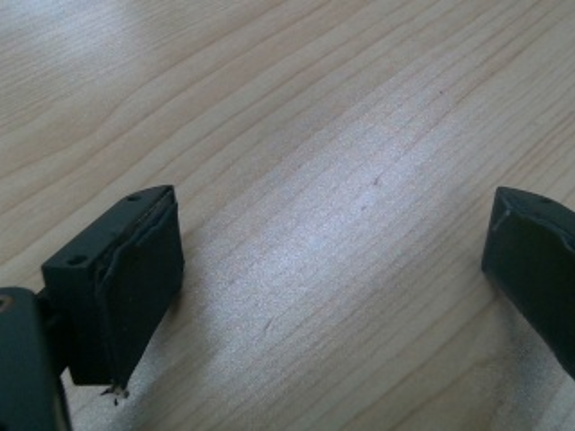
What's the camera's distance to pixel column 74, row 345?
6.8 centimetres

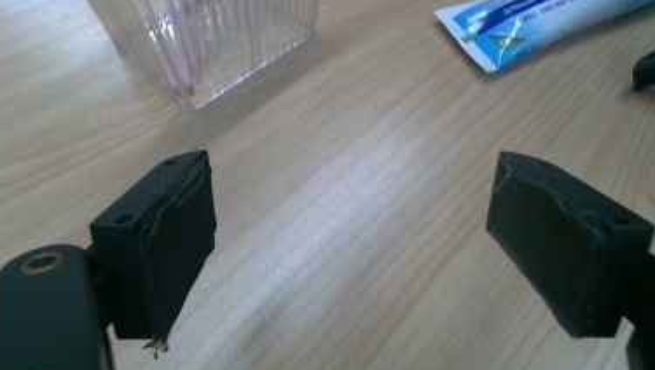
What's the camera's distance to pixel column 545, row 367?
15.4 centimetres

